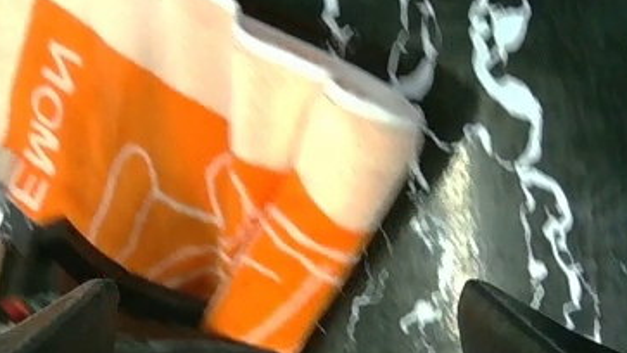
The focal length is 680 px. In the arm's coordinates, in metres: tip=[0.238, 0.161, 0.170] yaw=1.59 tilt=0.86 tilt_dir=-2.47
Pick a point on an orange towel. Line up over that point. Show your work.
Orange towel: at (168, 134)
Where the gripper would land: (513, 186)
Error right in the image: about -0.180 m
Error up in the image: about 0.011 m
Image right, in the arm's axes = (cos(yaw), sin(yaw)) = (cos(1.59), sin(1.59)) = (-0.019, 1.000)
Image up, in the arm's axes = (-sin(yaw), cos(yaw)) = (-1.000, -0.019)
Move = error right * image right + error up * image up = -0.180 * (-0.019, 1.000) + 0.011 * (-1.000, -0.019) = (-0.008, -0.180) m
Target = tip + move = (0.238, 0.161) + (-0.008, -0.180) = (0.230, -0.019) m
Distance to move = sqrt((-0.008)^2 + (-0.180)^2) = 0.180 m
Lined up already (within 0.02 m)? 0.180 >= 0.02, so no
